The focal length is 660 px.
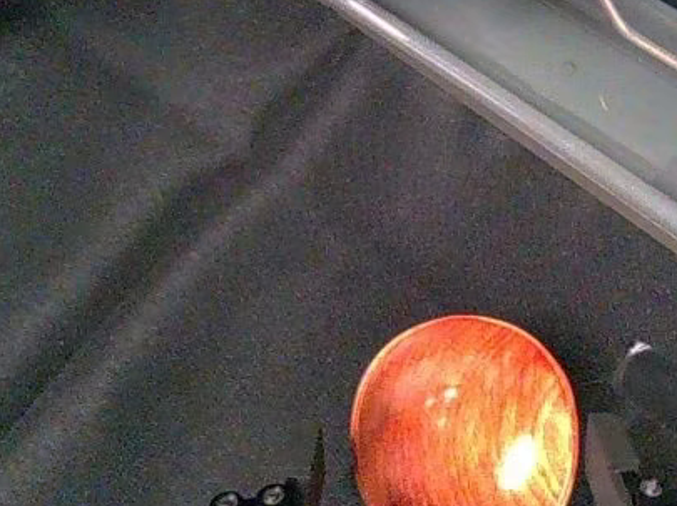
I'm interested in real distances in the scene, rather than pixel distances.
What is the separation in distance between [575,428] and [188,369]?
0.12m

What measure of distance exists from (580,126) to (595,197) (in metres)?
0.02

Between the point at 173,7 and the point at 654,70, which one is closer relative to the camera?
the point at 654,70

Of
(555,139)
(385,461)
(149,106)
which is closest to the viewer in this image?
(385,461)

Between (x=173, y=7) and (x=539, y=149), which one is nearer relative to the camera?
(x=539, y=149)

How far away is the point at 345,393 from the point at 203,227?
0.237 feet

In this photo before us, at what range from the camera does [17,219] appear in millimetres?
236

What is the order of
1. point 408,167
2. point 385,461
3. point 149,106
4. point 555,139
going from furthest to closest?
point 149,106
point 408,167
point 555,139
point 385,461

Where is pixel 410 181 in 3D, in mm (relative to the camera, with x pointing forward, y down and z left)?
(218, -24, -24)

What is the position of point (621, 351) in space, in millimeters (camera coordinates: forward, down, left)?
(195, 30, -86)

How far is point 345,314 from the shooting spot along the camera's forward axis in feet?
0.69

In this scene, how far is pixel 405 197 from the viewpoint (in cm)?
21.7

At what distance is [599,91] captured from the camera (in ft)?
0.69

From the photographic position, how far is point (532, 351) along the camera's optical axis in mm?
171

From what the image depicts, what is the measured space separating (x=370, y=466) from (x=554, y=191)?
0.336 ft

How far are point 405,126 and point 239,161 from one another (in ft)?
0.19

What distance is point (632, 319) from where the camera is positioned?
196 millimetres

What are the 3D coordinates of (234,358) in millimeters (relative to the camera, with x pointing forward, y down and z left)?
(212, 32, 31)

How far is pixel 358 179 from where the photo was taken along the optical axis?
0.22 metres

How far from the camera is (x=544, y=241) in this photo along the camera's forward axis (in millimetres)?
206

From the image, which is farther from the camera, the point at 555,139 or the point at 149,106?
the point at 149,106

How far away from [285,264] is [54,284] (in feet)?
0.25

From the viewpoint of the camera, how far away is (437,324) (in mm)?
176
